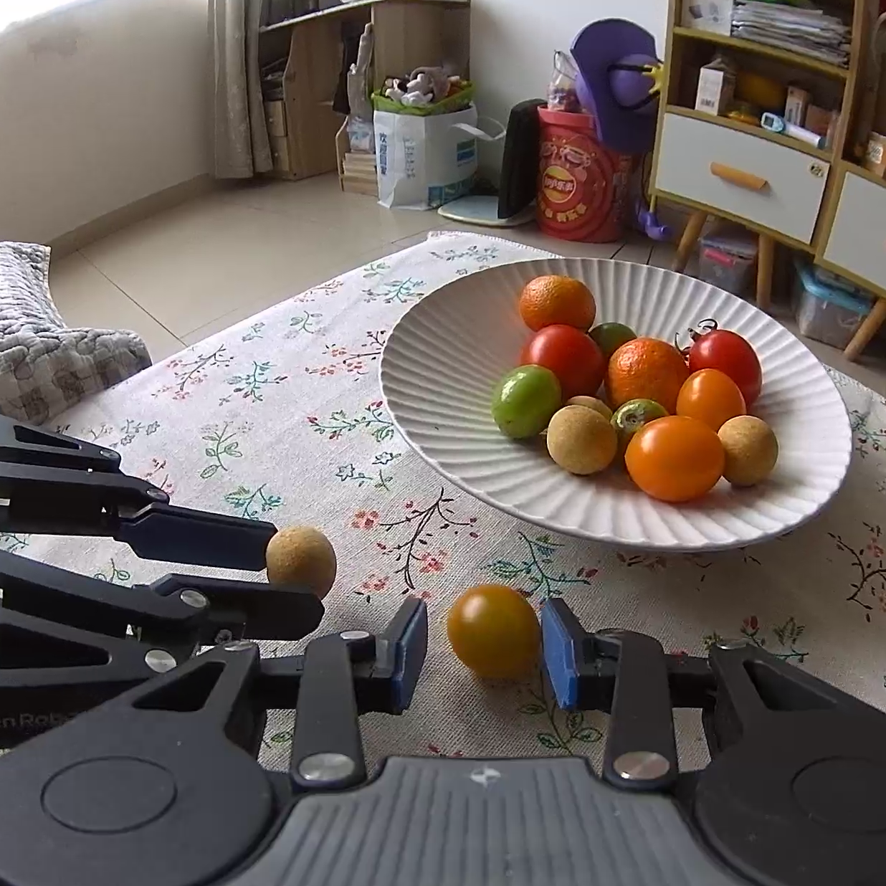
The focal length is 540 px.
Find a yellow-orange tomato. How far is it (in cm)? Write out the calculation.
Position in the image: (676, 457)
Endpoints: (661, 418), (689, 499)
Span in the image = √((689 − 661)² + (499 − 418)²) = 86 px
Physical span ≈ 2.9 cm
Depth = focal length × physical span ÷ span in the image = 540 × 2.9 ÷ 86 = 18.2 cm
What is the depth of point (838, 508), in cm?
20.9
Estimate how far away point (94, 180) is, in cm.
137.7
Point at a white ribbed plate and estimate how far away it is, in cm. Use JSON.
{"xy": [445, 354], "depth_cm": 24.0}
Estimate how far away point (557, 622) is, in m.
0.11
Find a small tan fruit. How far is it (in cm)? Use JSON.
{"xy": [748, 438], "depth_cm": 17.2}
